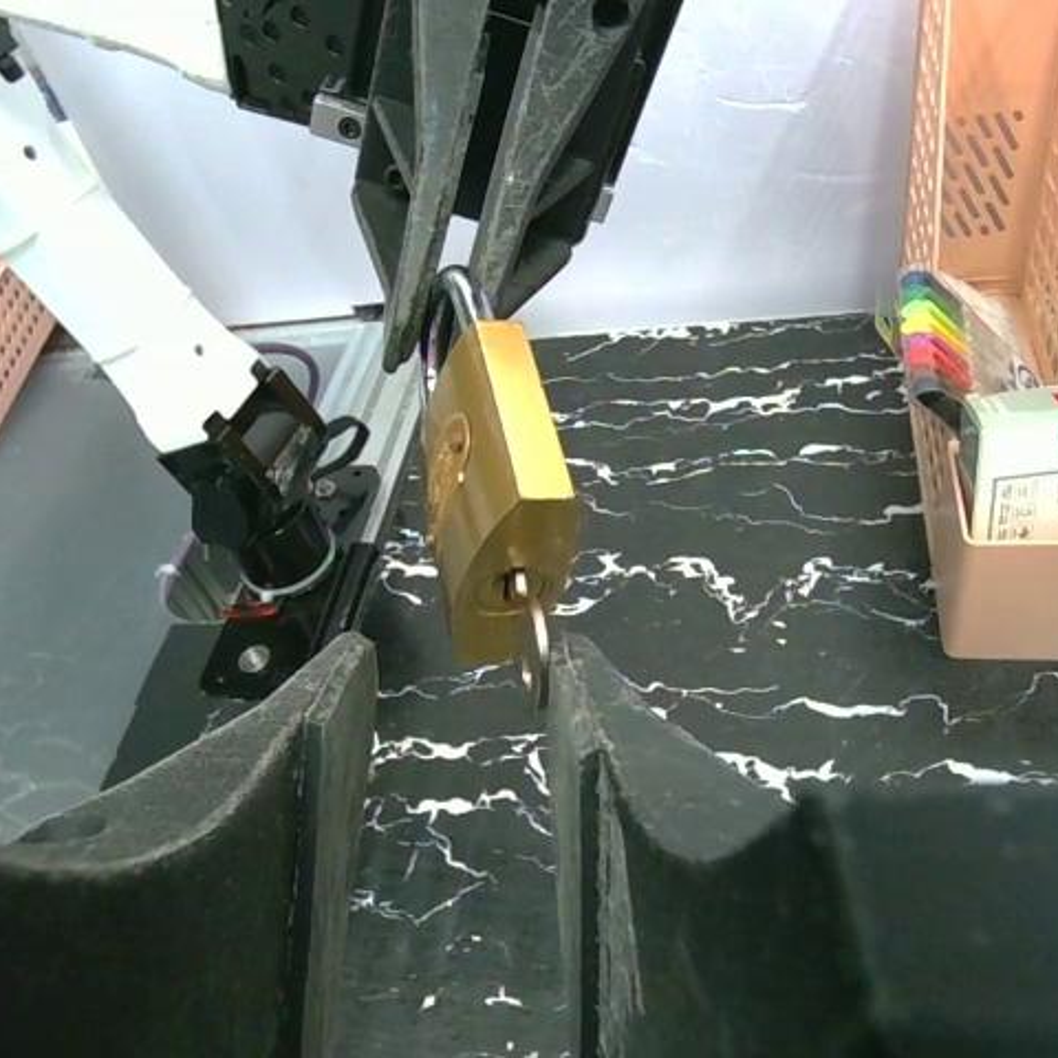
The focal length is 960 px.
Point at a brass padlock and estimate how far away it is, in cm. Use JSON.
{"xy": [501, 494], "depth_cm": 14.0}
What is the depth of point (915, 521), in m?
0.562
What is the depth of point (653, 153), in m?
0.697
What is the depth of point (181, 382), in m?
0.513
